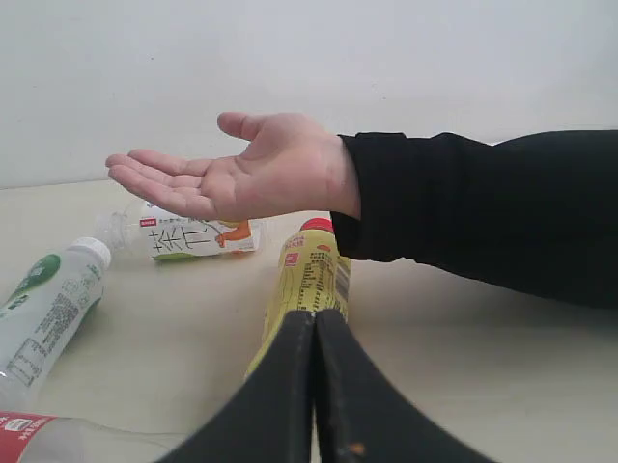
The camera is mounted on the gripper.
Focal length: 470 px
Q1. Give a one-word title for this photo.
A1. Reaching

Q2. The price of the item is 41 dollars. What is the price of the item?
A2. 41 dollars

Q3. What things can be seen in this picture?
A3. An arm with an open hand, several bottles lying on a pale surface, and a dark gripper are in view.

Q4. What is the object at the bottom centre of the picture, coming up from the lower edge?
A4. It is the dark gripper that the camera is mounted with.

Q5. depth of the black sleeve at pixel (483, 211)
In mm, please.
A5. That's 277 millimeters.

